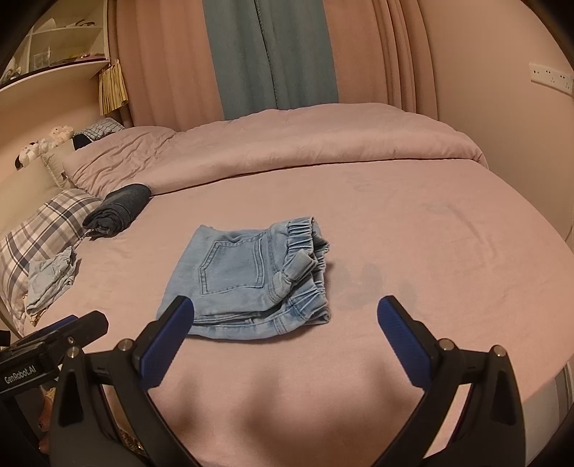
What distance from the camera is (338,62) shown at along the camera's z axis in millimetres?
1031

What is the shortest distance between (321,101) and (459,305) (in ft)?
4.369

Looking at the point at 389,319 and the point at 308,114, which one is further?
the point at 308,114

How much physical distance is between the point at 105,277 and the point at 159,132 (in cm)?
114.3

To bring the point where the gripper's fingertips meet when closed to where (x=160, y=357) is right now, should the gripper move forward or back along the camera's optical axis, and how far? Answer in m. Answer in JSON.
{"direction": "back", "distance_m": 0.060}

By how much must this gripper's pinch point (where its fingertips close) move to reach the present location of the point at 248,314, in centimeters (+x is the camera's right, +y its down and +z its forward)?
(-4.5, 4.9, 9.4)

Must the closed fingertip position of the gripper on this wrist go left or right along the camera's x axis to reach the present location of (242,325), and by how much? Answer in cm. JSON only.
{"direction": "left", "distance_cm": 5.2}

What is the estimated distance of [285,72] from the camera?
1065 millimetres

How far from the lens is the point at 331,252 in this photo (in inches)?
12.81

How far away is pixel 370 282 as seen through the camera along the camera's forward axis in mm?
265

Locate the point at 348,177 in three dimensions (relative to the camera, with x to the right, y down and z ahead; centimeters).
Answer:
(15.1, -14.3, 52.7)

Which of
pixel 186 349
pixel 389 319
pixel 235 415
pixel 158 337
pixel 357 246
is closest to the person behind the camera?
pixel 158 337

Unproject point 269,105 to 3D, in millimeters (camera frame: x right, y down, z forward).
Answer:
(-117, -797, 1192)

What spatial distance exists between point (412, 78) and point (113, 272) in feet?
5.578

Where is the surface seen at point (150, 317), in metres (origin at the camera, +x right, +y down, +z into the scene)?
(-0.212, 0.127, 0.270)

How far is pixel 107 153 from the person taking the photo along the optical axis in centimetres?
79.6

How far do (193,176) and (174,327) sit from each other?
2.195ft

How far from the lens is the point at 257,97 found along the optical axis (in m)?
1.184

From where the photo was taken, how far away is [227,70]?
1.090 meters

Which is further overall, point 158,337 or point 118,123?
point 118,123

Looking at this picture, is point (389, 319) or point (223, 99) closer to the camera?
point (389, 319)

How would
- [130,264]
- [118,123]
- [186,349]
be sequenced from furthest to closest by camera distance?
[118,123]
[130,264]
[186,349]

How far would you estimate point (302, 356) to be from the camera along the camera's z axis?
0.668 ft

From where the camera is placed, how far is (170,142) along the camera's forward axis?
1081mm

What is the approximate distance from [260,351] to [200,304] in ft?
0.289

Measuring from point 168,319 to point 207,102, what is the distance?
5.137ft

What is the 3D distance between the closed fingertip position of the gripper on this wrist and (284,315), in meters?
0.099
